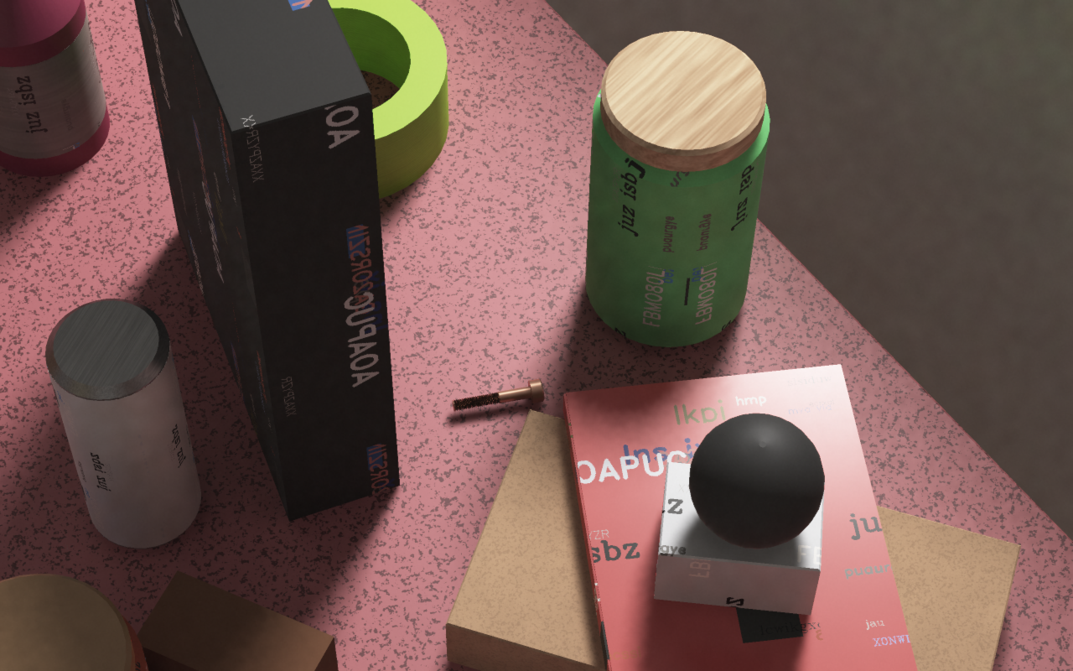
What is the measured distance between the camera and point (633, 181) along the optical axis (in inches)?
41.33

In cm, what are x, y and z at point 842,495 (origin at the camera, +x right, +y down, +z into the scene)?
(13.8, 7.2, 104.4)

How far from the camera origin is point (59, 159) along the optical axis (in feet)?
3.95

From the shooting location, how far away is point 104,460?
39.98 inches

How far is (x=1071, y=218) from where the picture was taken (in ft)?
4.44

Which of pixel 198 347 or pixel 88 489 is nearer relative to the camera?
pixel 88 489

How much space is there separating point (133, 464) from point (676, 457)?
0.24 meters

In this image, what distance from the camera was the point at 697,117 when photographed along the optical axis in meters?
1.04

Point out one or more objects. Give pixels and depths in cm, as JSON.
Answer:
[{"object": "ball", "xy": [756, 481], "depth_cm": 93.9}, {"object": "can", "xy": [125, 421], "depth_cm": 99.1}]

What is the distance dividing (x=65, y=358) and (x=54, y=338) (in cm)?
1.2

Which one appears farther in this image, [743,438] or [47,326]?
[47,326]

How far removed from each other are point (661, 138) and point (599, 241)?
0.09 m

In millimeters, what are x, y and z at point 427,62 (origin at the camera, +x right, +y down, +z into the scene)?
(-57, -142, 1196)

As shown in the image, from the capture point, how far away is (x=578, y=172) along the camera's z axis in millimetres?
1217

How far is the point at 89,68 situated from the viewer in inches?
46.39

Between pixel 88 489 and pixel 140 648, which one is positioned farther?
pixel 88 489

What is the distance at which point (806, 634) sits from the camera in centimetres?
100.3

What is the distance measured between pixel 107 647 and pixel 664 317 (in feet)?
1.10
